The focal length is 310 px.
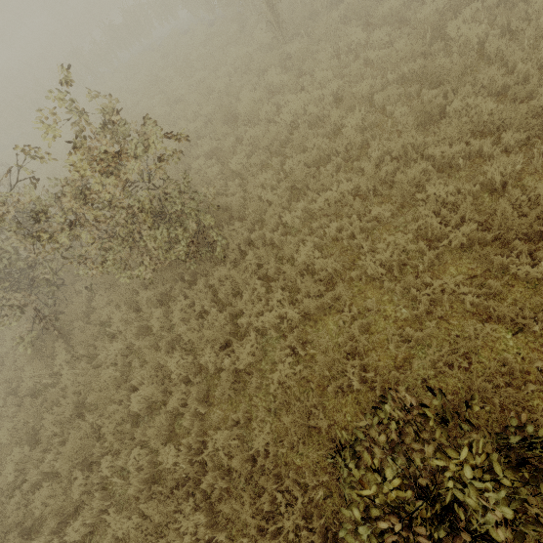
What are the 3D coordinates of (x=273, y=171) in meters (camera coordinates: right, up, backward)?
(0.06, 2.59, -7.97)

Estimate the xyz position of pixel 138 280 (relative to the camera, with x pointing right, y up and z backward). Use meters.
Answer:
(-3.52, -0.23, -8.24)

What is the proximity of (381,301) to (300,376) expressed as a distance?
1.91 m

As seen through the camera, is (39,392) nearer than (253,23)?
Yes

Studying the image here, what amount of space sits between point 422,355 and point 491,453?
2.41 meters

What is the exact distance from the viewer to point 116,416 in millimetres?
6227

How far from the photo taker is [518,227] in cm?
479

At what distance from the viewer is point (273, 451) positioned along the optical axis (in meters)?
5.00

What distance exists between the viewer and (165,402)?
6.47 metres

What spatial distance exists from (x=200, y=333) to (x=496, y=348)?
4944 mm

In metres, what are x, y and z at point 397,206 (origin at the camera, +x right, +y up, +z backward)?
(2.49, 1.29, -6.12)

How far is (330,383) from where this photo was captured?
17.1 feet

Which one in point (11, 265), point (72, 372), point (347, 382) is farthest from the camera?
point (11, 265)

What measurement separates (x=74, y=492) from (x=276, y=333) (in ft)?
15.9

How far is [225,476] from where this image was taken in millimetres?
5250

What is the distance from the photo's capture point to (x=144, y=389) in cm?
636

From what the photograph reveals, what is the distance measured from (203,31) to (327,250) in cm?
1331

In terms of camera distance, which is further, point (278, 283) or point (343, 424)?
point (278, 283)

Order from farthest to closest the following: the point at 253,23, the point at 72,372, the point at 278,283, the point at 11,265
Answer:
1. the point at 253,23
2. the point at 11,265
3. the point at 72,372
4. the point at 278,283

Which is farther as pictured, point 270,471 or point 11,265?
point 11,265

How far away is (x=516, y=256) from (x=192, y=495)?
647 cm

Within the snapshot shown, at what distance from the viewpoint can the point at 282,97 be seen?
9.22 metres

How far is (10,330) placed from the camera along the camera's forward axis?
9.14 metres
